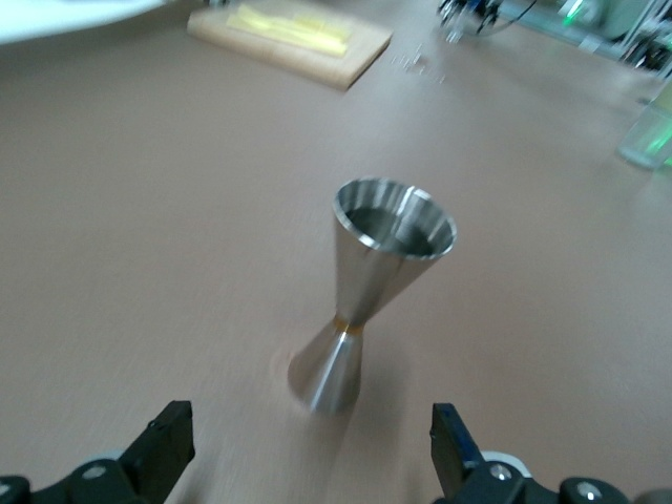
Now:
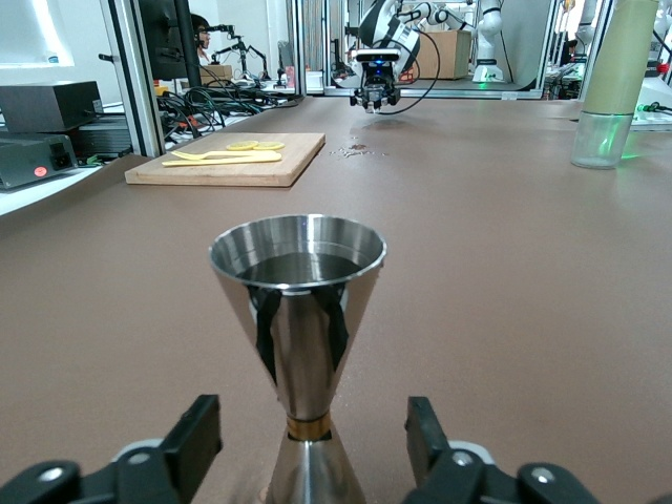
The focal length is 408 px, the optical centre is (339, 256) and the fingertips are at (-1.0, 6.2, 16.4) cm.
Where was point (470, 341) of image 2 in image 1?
[467, 292]
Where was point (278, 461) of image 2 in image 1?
[315, 340]
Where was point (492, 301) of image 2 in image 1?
[496, 265]
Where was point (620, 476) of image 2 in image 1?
[536, 420]
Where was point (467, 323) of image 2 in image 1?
[469, 277]
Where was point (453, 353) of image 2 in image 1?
[451, 296]
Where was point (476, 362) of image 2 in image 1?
[466, 310]
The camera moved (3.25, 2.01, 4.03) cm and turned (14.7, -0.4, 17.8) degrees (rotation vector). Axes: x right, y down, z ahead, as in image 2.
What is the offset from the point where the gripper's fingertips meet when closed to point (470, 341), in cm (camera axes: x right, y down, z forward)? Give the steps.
Match in image 1: (467, 292)
Lens distortion: small
With the camera's turn undone = (467, 292) rotated by (-14.7, 0.4, -17.8) degrees = (498, 356)
Parallax in x = 498 - 470 = 28 px
Pixels from centre = 498 - 339 = 159 px
Depth = (focal length * move right - pixels from centre * move ahead) / parallax = (408 * 3.25 - 159 * 4.03) / 28 = (1326 - 640.77) / 28 = 685.23 / 28 = 24.5 cm
Right of the camera = (x - centre x) * depth / focal length = (470 - 339) * 24.5 / 408 = 7.9 cm
Down from the camera = (y - centre y) * depth / focal length = (341 - 256) * 24.5 / 408 = 5.1 cm
Offset = (right, down, depth) - fingertips = (7.9, 5.1, 24.5) - (-1.0, 6.2, 16.4) = (8.9, -1.1, 8.1) cm
Is that point where the fingertips would close? no
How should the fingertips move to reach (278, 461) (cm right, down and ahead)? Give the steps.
Match in image 1: (315, 340)
Lens distortion: small
With the camera's turn undone = (315, 340) rotated by (-14.7, 0.4, -17.8) degrees = (362, 459)
Parallax in x = 362 - 278 = 84 px
Pixels from centre = 362 - 339 = 23 px
Depth = (focal length * move right - pixels from centre * move ahead) / parallax = (408 * 3.25 - 23 * 4.03) / 84 = (1326 - 92.69) / 84 = 1233.31 / 84 = 14.7 cm
Right of the camera = (x - centre x) * depth / focal length = (278 - 339) * 14.7 / 408 = -2.2 cm
Down from the camera = (y - centre y) * depth / focal length = (461 - 256) * 14.7 / 408 = 7.4 cm
Offset = (right, down, depth) - fingertips = (-2.2, 7.4, 14.7) - (-1.0, 6.2, 16.4) = (-1.2, 1.2, -1.7) cm
Is that point where the fingertips would close? maybe
